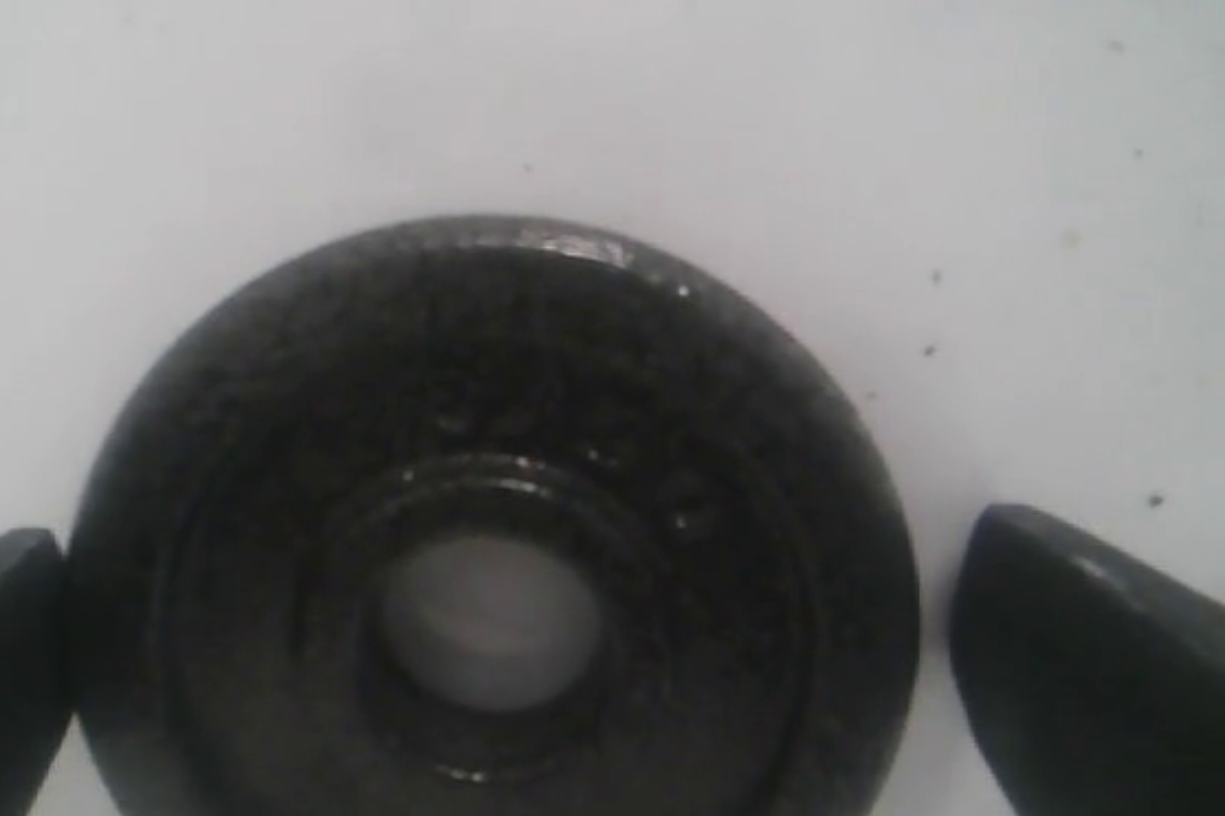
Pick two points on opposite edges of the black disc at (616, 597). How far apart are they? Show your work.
Real size ≈ 9.5 cm
Edges: (71, 597), (916, 597)
Size in the image = 916 - 71 = 845 px
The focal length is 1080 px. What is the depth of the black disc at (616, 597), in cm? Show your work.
Depth = focal length × real size / size in the image = 1080 × 9.5 / 845 = 12.1 cm
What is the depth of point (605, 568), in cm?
12.3
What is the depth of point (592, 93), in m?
0.125
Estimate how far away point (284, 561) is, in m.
0.124
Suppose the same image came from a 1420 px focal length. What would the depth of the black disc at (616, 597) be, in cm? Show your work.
Depth = focal length × real size / size in the image = 1420 × 9.5 / 845 = 16.0 cm
